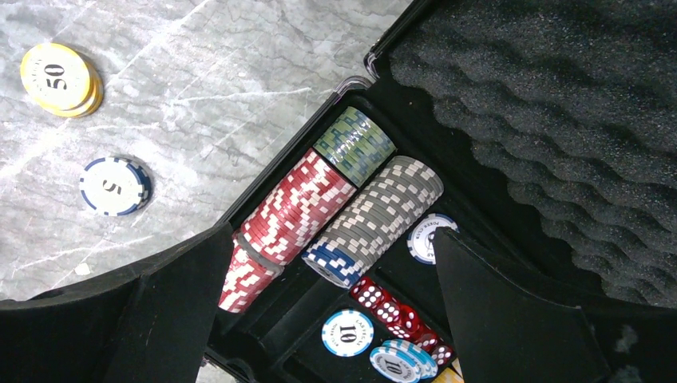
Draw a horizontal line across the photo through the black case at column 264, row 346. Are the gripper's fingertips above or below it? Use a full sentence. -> The gripper's fingertips appear above the black case at column 264, row 346 in the photo.
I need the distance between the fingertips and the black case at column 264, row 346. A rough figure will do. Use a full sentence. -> The separation between the fingertips and the black case at column 264, row 346 measures 16cm.
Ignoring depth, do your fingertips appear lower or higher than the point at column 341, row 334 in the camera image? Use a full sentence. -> In the camera image, the fingertips appear higher than the point at column 341, row 334.
